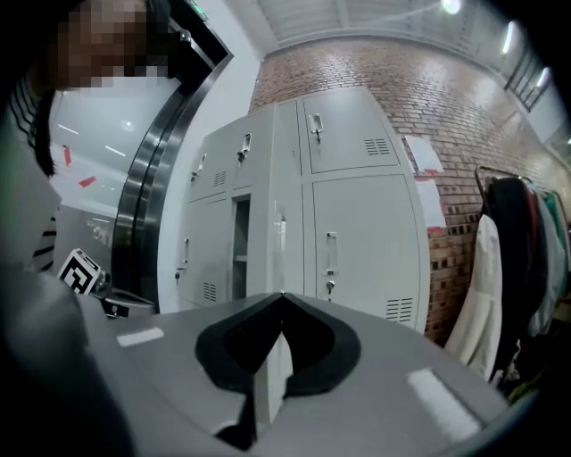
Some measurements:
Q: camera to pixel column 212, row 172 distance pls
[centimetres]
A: Approximately 54.8 cm
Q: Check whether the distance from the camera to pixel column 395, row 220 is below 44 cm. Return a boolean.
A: True
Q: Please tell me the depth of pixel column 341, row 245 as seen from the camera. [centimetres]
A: Approximately 32.9 cm
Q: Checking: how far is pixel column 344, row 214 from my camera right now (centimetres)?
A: Approximately 34.1 cm
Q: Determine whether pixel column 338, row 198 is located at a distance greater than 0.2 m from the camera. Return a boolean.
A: True
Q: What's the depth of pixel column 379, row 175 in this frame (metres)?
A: Approximately 0.329 m
